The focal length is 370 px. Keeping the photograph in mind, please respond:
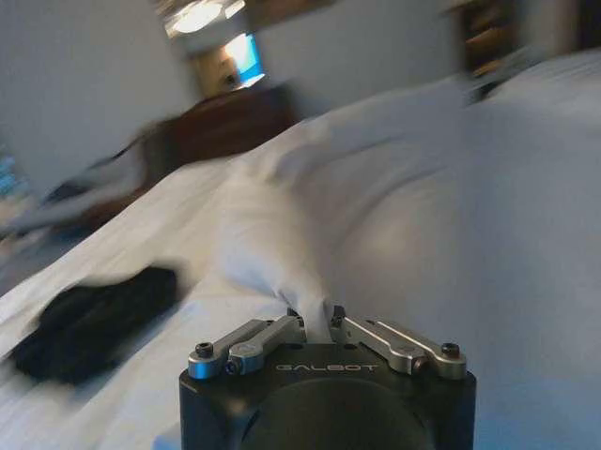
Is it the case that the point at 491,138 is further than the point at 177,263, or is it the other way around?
the point at 491,138

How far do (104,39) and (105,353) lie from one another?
3.81 m

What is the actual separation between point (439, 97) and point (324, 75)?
8.785 feet

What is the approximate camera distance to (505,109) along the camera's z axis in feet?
4.80

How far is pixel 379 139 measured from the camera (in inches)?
27.58

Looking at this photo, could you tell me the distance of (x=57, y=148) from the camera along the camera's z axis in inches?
154.10

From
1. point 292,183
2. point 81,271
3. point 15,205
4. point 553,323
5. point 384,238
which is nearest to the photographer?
point 553,323

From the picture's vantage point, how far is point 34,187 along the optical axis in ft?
13.52

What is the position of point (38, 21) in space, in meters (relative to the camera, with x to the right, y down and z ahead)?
(-2.401, -1.945, 3.407)

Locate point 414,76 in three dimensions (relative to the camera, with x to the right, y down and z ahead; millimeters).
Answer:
(1093, -1405, 3363)

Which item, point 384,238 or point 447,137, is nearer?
point 384,238

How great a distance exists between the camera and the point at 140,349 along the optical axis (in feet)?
1.85

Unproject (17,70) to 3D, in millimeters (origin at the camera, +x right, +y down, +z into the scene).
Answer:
(-2749, -1569, 3609)

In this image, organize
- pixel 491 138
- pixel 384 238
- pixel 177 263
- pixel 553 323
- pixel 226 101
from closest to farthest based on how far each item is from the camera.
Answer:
pixel 553 323 → pixel 384 238 → pixel 177 263 → pixel 491 138 → pixel 226 101

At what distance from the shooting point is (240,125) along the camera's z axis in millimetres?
3194

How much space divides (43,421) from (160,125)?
3.11m

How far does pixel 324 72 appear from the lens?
3411 millimetres

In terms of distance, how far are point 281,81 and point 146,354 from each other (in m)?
3.32

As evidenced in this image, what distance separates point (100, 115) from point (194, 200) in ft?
10.39

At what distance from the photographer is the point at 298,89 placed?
348.7 centimetres

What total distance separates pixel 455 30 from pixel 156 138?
9.120 feet

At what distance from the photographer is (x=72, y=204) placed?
346.1 cm

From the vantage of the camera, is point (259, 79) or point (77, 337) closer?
point (77, 337)
